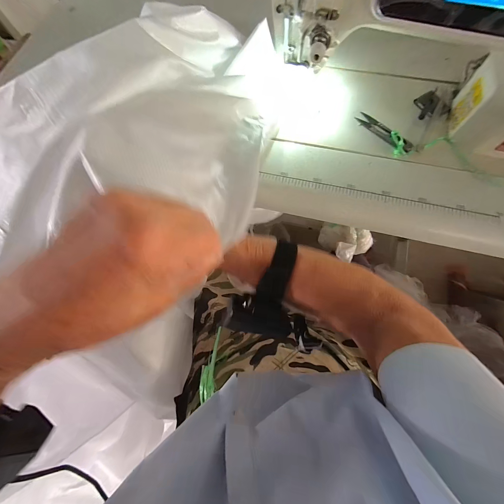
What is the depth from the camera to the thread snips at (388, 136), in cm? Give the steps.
Edges: (359, 113), (411, 151)
Real span across the view ~ 10.3 cm
Apparent span = sqrt((411 - 359)**2 + (151 - 113)**2) = 64 px
Focal length ~ 240 px
Depth = focal length * real span / apparent span = 240 * 10.3 / 64 = 38.6 cm
